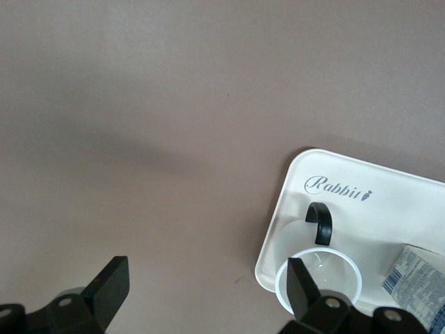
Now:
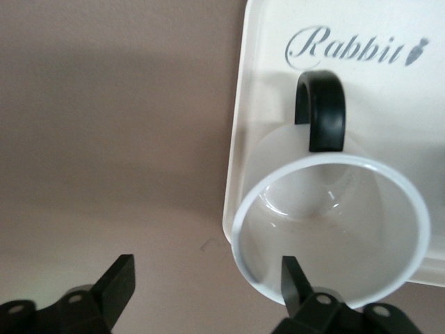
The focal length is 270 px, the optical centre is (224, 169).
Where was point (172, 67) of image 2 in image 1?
[245, 180]
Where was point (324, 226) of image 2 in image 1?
[313, 277]
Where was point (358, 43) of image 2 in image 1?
[340, 187]
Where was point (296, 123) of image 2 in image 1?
[306, 221]
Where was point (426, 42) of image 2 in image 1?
[371, 192]
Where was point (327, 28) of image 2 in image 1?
[326, 178]
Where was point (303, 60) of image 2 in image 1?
[313, 189]
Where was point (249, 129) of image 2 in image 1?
[279, 217]
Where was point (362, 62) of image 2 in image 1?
[341, 195]
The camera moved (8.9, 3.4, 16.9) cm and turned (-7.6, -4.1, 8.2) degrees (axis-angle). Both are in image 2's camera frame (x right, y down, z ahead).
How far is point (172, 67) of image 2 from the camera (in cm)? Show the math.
Same point in image 1: (245, 180)
Lens distortion: small
Without the rotation = (245, 180) rotated by (7.6, 4.1, -8.2) degrees = (263, 140)
Disparity in x = 263 − 172 = 91 px
Pixels from centre = 263 − 224 = 39 px
Depth = (focal length × move right − pixels from centre × move ahead) ÷ disparity = (270 × 8.9 − 39 × 16.9) ÷ 91 = (2403 − 659.1) ÷ 91 = 1743.9 ÷ 91 = 19.2 cm
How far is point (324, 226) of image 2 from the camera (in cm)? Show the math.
Same point in image 1: (313, 277)
Lens distortion: small
Without the rotation = (313, 277) rotated by (7.6, 4.1, -8.2) degrees = (343, 225)
Disparity in x = 343 − 324 = 19 px
Pixels from centre = 343 − 224 = 119 px
Depth = (focal length × move right − pixels from centre × move ahead) ÷ disparity = (270 × 8.9 − 119 × 16.9) ÷ 19 = (2403 − 2011.1) ÷ 19 = 391.9 ÷ 19 = 20.6 cm
